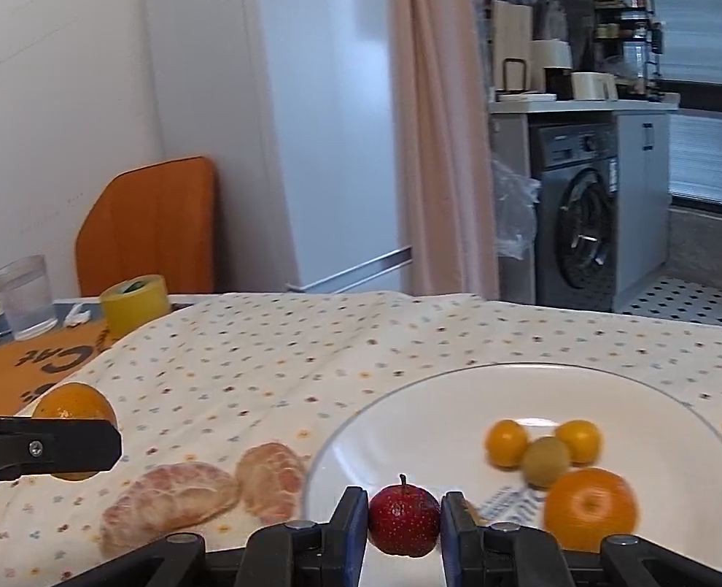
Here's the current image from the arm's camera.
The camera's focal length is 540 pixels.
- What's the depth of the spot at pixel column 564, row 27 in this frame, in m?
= 2.375
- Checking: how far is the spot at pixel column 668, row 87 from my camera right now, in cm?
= 229.8
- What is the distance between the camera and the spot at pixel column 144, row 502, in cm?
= 27.7
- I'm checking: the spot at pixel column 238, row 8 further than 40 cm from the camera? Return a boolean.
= True
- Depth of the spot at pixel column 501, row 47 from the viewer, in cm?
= 154.8
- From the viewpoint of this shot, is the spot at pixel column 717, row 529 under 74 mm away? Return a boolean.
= False
